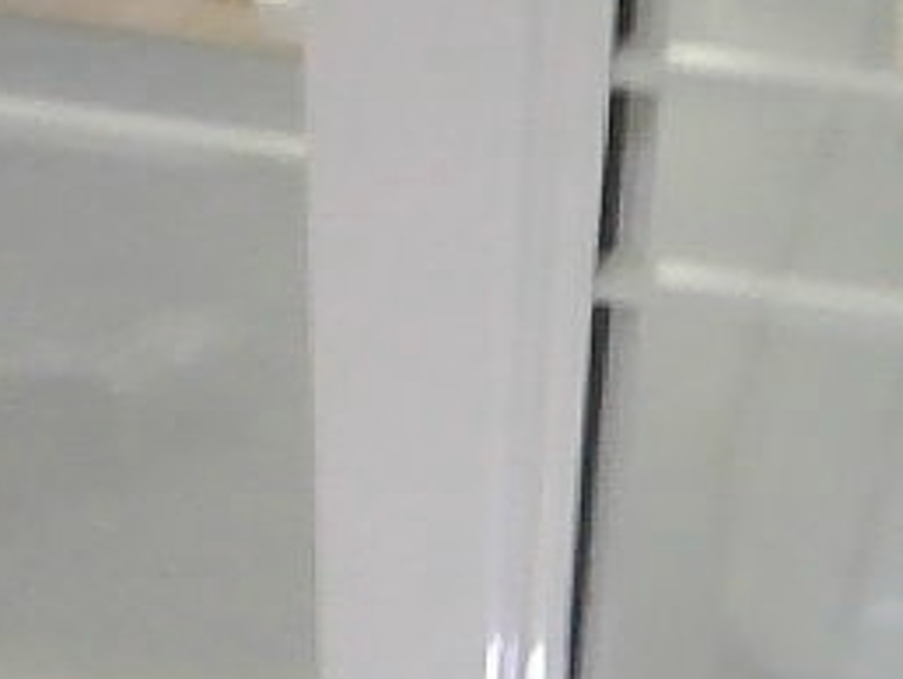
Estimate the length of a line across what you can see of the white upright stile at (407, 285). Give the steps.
True span: about 7.8 cm
Edges: (309, 285), (589, 285)
Span in the image = 589 - 309 = 280 px
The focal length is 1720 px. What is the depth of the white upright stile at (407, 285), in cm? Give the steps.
Distance from the camera = focal length * true span / span in the image = 1720 * 7.8 / 280 = 47.9 cm
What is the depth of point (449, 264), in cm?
47.5
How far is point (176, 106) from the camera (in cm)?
49.1
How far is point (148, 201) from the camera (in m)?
0.514
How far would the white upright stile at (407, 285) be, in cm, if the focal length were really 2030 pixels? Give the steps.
Distance from the camera = focal length * true span / span in the image = 2030 * 7.8 / 280 = 56.5 cm
